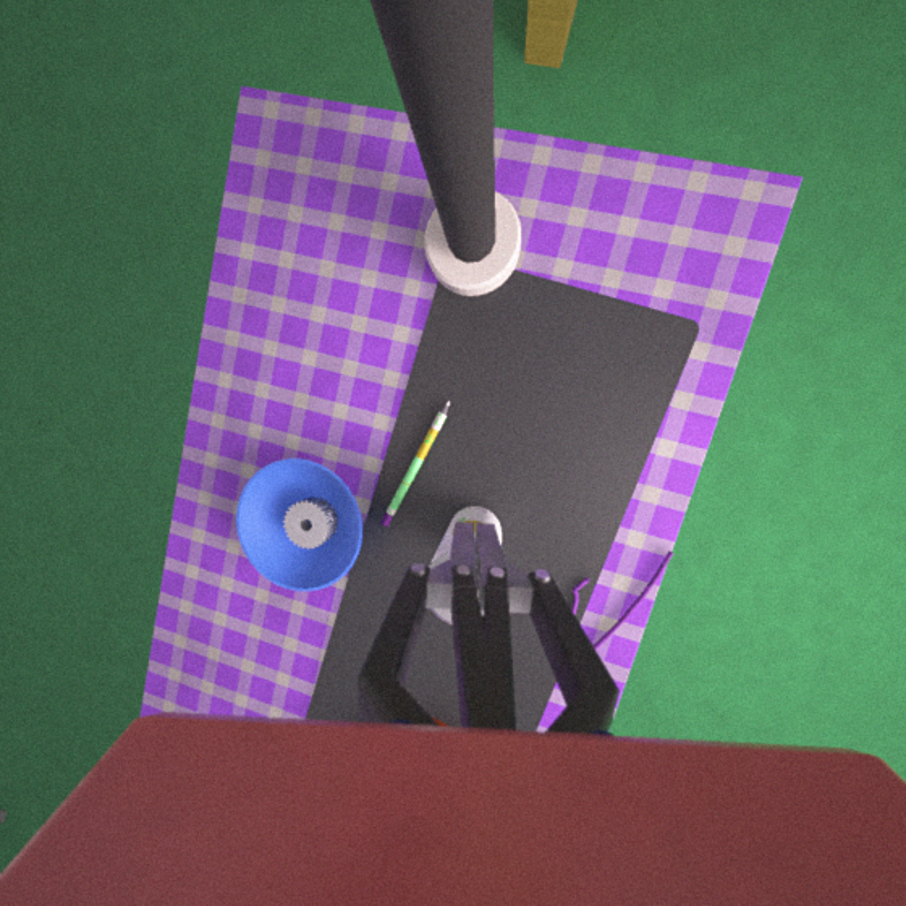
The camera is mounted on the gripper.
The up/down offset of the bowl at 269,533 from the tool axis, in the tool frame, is twelve centimetres down.
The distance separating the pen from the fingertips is twenty-one centimetres.
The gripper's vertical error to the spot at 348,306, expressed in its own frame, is twelve centimetres up.
